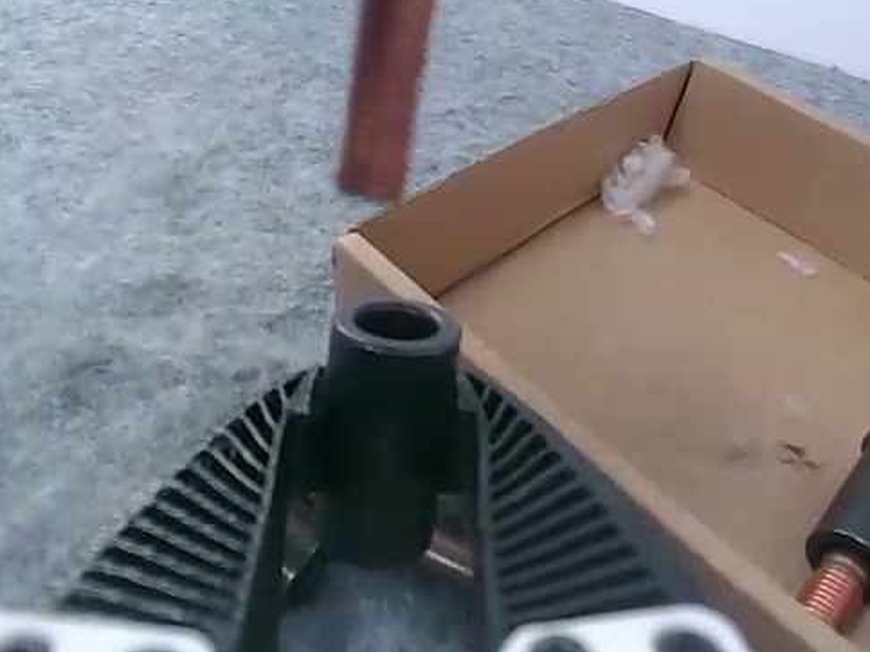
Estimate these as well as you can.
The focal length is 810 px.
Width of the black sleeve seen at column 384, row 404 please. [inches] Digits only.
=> 0.8
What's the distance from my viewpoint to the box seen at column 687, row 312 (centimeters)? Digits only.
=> 22.7
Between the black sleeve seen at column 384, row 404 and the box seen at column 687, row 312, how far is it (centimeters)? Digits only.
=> 13.9
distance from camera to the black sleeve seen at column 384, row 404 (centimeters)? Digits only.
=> 11.2
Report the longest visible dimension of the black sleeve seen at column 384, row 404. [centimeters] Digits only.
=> 3.9
